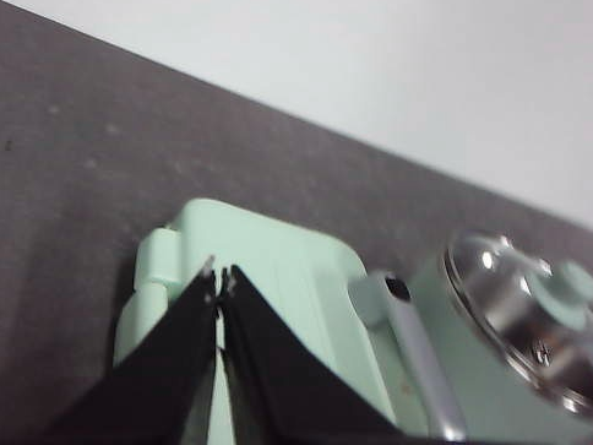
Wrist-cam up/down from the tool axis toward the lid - down
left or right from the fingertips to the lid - right
